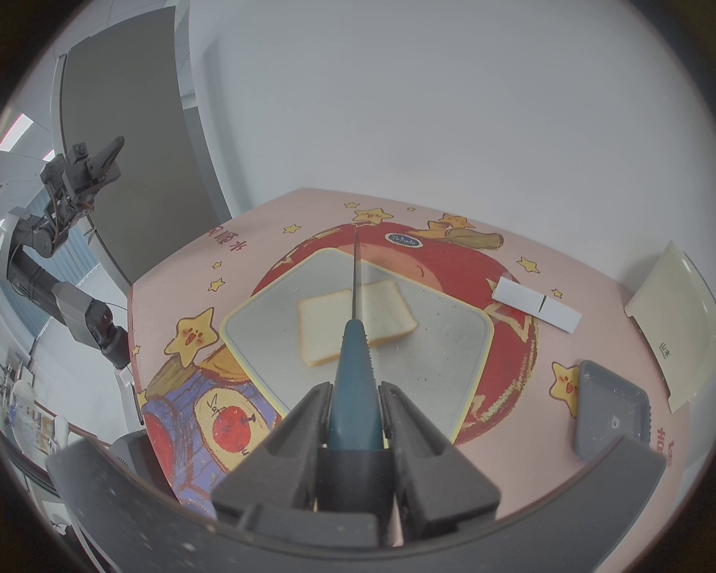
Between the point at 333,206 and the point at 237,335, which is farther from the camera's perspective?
the point at 333,206

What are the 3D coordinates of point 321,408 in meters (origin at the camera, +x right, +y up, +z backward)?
(-0.014, -0.048, -0.068)

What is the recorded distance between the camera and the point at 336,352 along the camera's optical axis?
16.2cm

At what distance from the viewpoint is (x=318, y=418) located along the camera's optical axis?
0.205 feet

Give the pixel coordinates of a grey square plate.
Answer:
(611, 411)

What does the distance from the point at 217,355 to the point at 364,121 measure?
1.741 ft

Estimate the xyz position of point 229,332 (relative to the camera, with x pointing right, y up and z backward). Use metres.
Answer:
(-0.146, -0.053, -0.194)

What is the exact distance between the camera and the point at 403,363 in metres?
0.162

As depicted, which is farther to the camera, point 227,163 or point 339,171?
point 227,163

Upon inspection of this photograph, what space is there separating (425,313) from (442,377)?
2.81 inches

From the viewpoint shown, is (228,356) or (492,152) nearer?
(228,356)

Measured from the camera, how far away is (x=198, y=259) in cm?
32.3

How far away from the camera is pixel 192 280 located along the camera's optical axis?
27.4cm

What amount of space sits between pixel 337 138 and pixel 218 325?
0.513 meters

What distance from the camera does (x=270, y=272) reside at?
272 mm

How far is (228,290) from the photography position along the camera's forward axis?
24.9 centimetres

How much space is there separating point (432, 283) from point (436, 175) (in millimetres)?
278

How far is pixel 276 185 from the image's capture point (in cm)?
69.3
